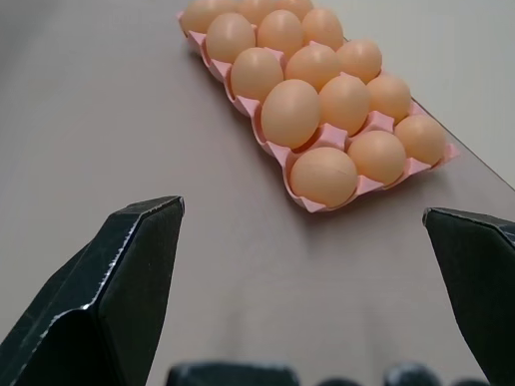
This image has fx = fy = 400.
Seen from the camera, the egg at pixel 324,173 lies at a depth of 24.7 centimeters.
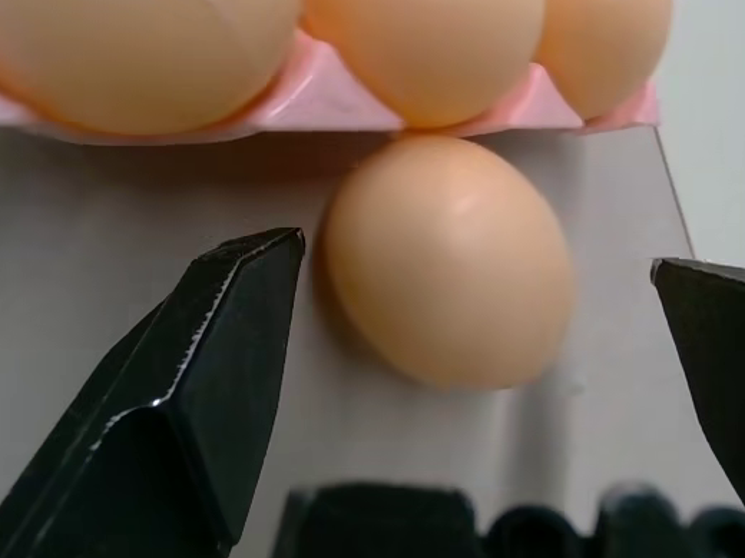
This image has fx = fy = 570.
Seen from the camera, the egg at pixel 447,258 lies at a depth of 8.8 centimeters.
